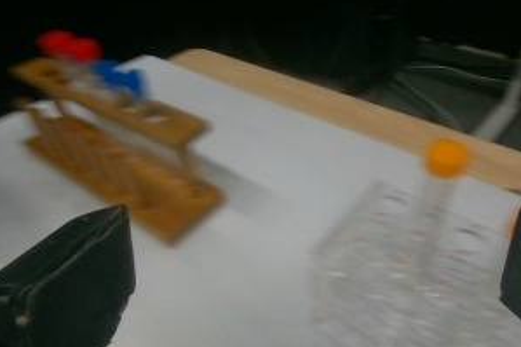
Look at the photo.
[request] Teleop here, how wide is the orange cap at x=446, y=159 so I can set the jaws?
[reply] 2.0 cm.
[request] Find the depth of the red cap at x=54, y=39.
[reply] 30.4 cm.
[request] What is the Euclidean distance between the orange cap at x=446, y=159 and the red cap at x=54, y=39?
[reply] 30.9 cm.
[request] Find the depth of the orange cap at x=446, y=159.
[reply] 18.6 cm.
